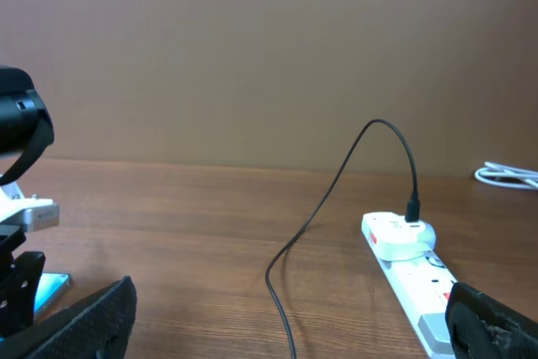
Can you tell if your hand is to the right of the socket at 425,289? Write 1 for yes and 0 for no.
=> 0
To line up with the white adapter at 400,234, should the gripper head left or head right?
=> right
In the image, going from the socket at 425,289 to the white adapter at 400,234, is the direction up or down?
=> up
